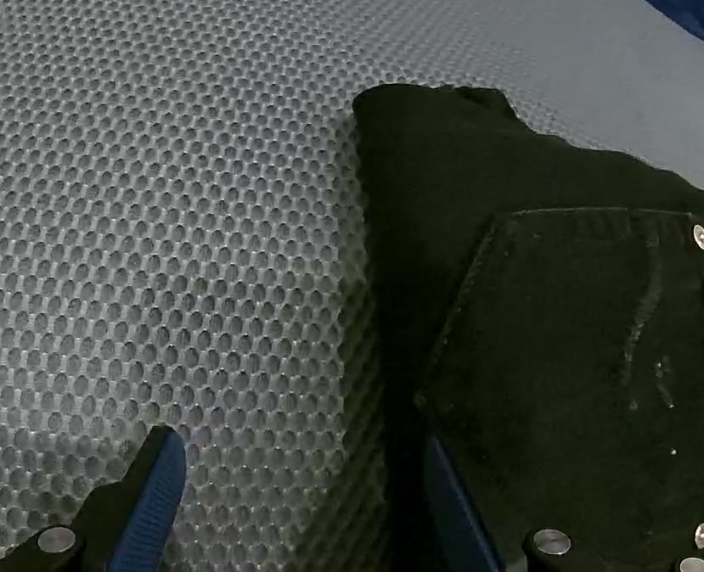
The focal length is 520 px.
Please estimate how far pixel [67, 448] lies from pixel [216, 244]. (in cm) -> 6.9 centimeters.
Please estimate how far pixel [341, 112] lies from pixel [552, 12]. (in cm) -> 21.1 centimeters.
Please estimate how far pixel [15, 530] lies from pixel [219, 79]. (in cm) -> 15.0 centimeters.
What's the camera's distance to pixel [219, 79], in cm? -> 16.4 centimeters.
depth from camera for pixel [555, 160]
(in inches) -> 6.0 inches.
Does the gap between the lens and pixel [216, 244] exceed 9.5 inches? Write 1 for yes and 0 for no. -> 0
